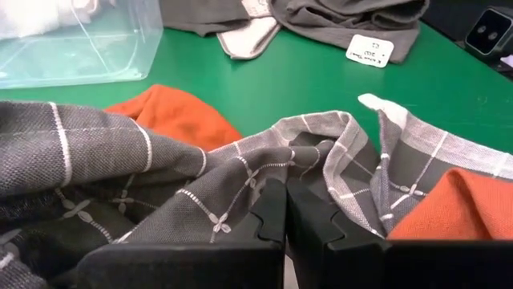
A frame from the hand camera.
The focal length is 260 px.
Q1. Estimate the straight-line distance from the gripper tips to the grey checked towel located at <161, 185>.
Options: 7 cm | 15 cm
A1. 7 cm

